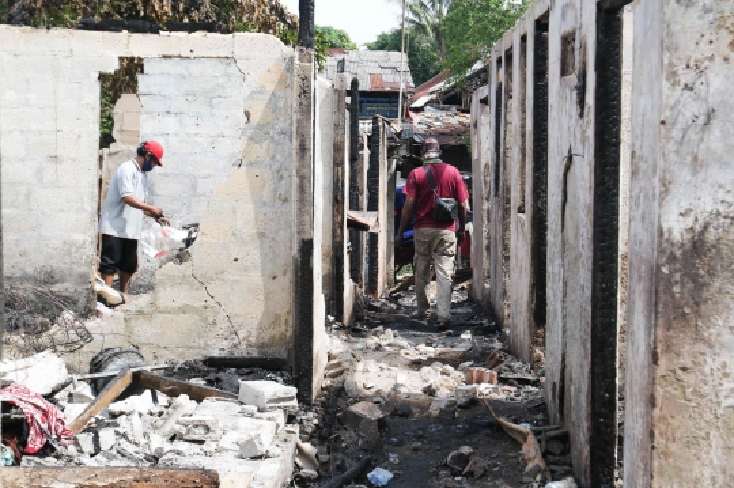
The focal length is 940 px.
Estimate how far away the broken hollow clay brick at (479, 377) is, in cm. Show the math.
Edge pixels: (465, 375), (497, 376)
Actual size ~ 26.0 cm
Apparent size = sqrt((497 - 465)**2 + (376 - 375)**2) = 32 px
Distance = focal length * actual size / apparent size = 940 * 26.0 / 32 = 763.8 cm
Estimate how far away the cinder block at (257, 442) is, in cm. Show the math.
Edge pixels: (242, 457), (276, 423)
Actual size ~ 26.7 cm
Apparent size = sqrt((276 - 242)**2 + (457 - 423)**2) = 48 px
Distance = focal length * actual size / apparent size = 940 * 26.7 / 48 = 522.9 cm
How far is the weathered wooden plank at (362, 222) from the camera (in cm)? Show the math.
Edge pixels: (346, 220), (378, 221)
Actual size ~ 36.7 cm
Apparent size = sqrt((378 - 346)**2 + (221 - 220)**2) = 32 px
Distance = focal length * actual size / apparent size = 940 * 36.7 / 32 = 1078.1 cm
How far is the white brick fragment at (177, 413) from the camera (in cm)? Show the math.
Edge pixels: (188, 397), (164, 437)
Actual size ~ 28.4 cm
Apparent size = sqrt((188 - 164)**2 + (437 - 397)**2) = 47 px
Distance = focal length * actual size / apparent size = 940 * 28.4 / 47 = 568.0 cm
